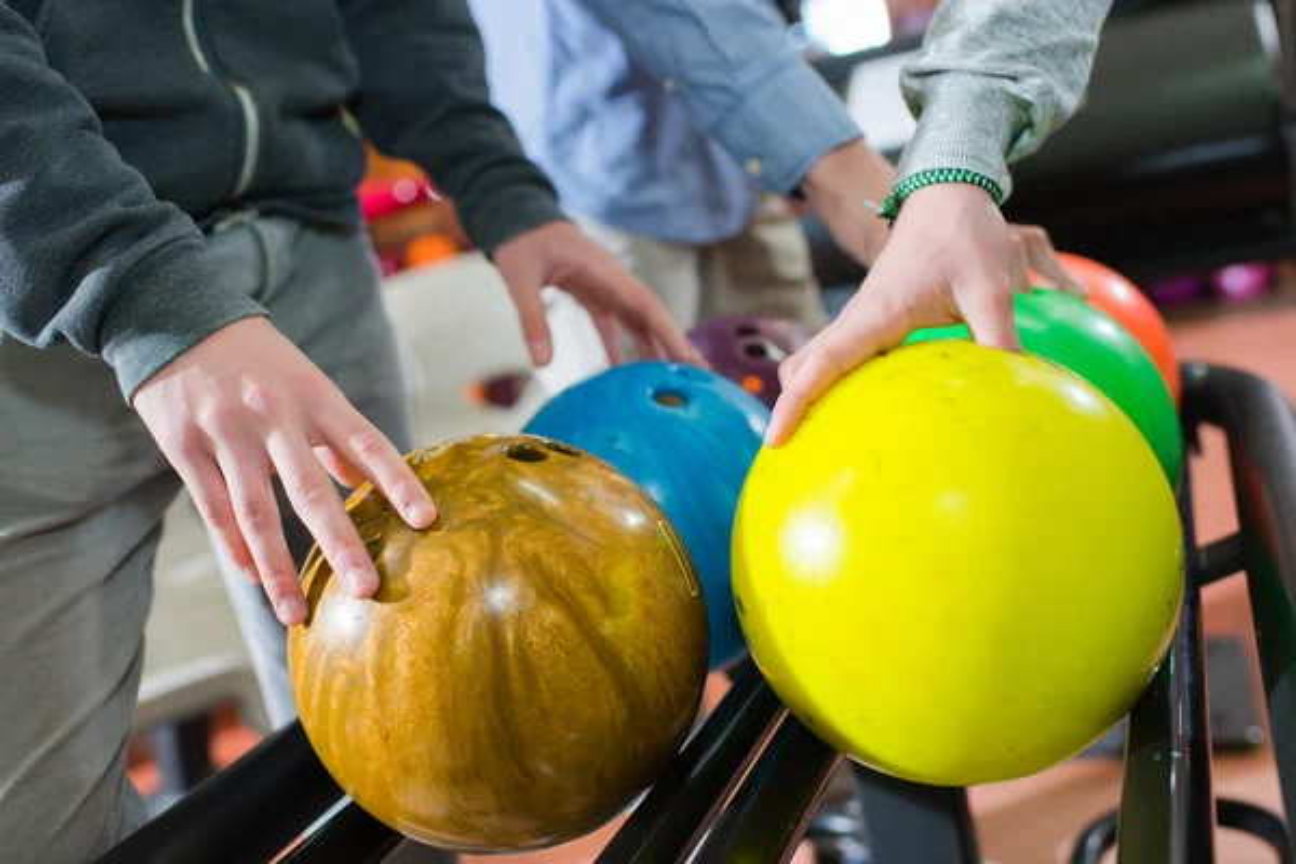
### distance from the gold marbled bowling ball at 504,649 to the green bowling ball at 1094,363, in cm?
45.5 centimetres

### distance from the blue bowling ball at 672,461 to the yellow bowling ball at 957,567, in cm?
28.9 centimetres

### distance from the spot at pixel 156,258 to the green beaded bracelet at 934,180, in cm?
42.0 centimetres

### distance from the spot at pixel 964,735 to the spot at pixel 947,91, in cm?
36.7 centimetres

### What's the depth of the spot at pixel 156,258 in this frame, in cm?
95.5 centimetres

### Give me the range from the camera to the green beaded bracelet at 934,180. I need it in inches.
39.4 inches

